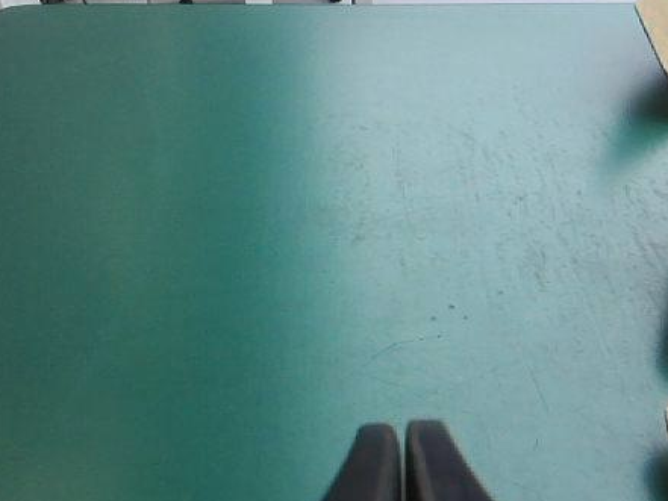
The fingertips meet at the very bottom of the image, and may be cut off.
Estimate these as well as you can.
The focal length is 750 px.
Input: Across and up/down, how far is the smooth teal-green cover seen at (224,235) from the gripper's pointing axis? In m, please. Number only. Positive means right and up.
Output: -0.10, -0.06
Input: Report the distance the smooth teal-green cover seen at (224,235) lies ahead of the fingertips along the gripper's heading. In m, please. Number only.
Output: 0.33
